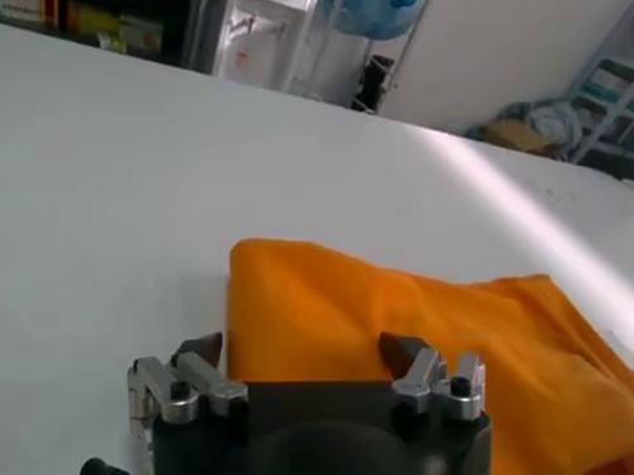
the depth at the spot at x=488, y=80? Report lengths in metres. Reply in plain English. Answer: The depth of the spot at x=488, y=80 is 2.325 m.
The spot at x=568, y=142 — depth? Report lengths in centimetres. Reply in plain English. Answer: The camera sees the spot at x=568, y=142 at a depth of 248.3 cm.
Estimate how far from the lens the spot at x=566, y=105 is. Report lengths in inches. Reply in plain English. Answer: The z-distance from the camera to the spot at x=566, y=105 is 99.8 in.
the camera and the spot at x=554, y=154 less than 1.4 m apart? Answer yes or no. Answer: No
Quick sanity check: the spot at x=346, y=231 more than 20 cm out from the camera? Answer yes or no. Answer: Yes
